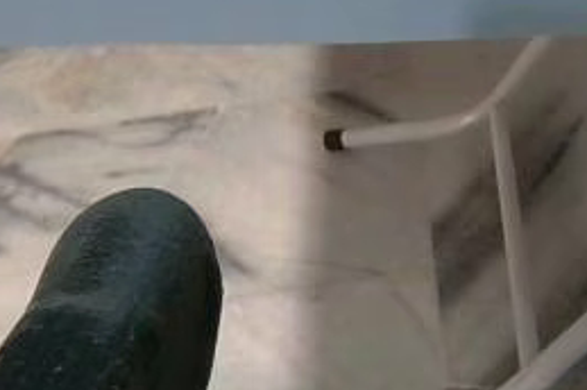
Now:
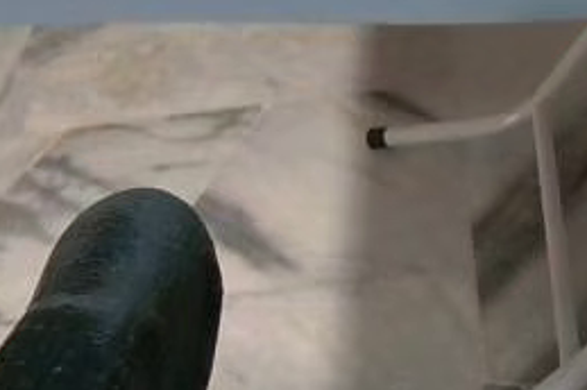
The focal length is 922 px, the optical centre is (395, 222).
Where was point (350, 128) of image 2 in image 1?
[307, 130]
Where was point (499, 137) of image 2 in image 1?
[457, 137]
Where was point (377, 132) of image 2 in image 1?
[334, 134]
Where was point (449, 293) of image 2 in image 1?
[409, 296]
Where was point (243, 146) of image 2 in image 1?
[198, 150]
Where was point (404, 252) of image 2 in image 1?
[363, 256]
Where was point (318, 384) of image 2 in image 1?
out of view
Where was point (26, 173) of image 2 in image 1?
out of view
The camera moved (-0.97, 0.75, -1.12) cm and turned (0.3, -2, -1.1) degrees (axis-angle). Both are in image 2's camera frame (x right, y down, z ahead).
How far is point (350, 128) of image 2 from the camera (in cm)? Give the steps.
In image 1: (307, 130)
Lens distortion: small
Without the rotation = (307, 130) rotated by (-0.3, 2, 1.1) degrees = (341, 134)
Parallax in x = 341 − 350 = -9 px, too small to triangulate
Depth by eye ≈ 112.3 cm
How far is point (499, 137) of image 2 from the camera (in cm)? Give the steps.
In image 1: (457, 137)
Lens distortion: small
Without the rotation = (457, 137) rotated by (-0.3, 2, 1.1) degrees = (491, 143)
Parallax in x = 491 − 499 = -8 px, too small to triangulate
Depth by eye ≈ 109.9 cm
